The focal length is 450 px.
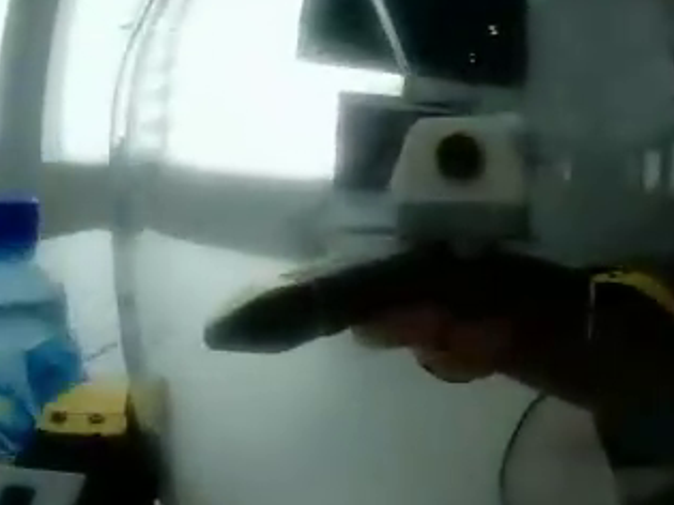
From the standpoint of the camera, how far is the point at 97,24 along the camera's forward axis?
1.75 meters

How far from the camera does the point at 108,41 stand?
1730 millimetres

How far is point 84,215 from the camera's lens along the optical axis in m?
1.90

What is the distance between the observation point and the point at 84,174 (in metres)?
1.86
